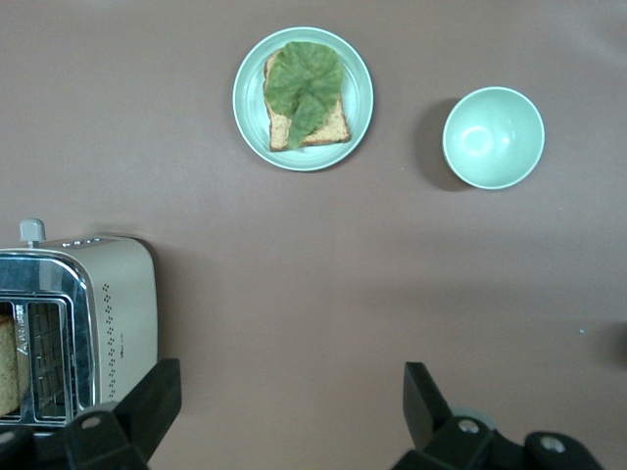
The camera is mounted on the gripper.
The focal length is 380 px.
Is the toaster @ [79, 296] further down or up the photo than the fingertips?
The toaster @ [79, 296] is further up in the photo.
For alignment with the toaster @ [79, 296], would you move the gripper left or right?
The toaster @ [79, 296]? left.
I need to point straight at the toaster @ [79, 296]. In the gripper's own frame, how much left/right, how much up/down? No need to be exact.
Move 25 cm left and 2 cm down.
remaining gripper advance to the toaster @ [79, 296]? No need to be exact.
The toaster @ [79, 296]: 25 cm.
